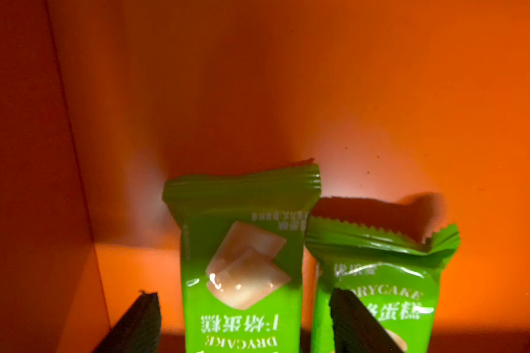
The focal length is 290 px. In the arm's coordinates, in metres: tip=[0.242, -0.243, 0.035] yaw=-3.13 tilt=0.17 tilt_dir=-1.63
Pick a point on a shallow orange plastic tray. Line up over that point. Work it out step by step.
Shallow orange plastic tray: pixel (85, 43)
Where the gripper would land: (246, 285)
Gap right in the image ~ -0.050 m
Gap up in the image ~ 0.077 m
Image right, in the arm's axes = (cos(yaw), sin(yaw)) = (cos(-3.13), sin(-3.13)) = (-1.000, -0.012)
Image up, in the arm's axes = (-sin(yaw), cos(yaw)) = (0.012, -1.000)
Move = gap right * image right + gap up * image up = -0.050 * (-1.000, -0.012) + 0.077 * (0.012, -1.000) = (0.051, -0.076) m
Target = tip + move = (0.242, -0.243) + (0.051, -0.076) = (0.293, -0.319) m
Distance to move = sqrt(0.051**2 + (-0.076)**2) = 0.092 m
Lined up before moving (within 0.02 m)? 0.092 >= 0.02, so no
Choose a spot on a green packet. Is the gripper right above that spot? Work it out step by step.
Green packet: pixel (238, 216)
Where the gripper would land: (246, 285)
Gap right in the image ~ -0.002 m
Gap up in the image ~ 0.024 m
Image right, in the arm's axes = (cos(yaw), sin(yaw)) = (cos(-3.13), sin(-3.13)) = (-1.000, -0.012)
Image up, in the arm's axes = (-sin(yaw), cos(yaw)) = (0.012, -1.000)
Move = gap right * image right + gap up * image up = -0.002 * (-1.000, -0.012) + 0.024 * (0.012, -1.000) = (0.002, -0.024) m
Target = tip + move = (0.242, -0.243) + (0.002, -0.024) = (0.244, -0.267) m
Distance to move = sqrt(0.002**2 + (-0.024)**2) = 0.024 m
Lined up (within 0.02 m)? 0.024 >= 0.02, so no
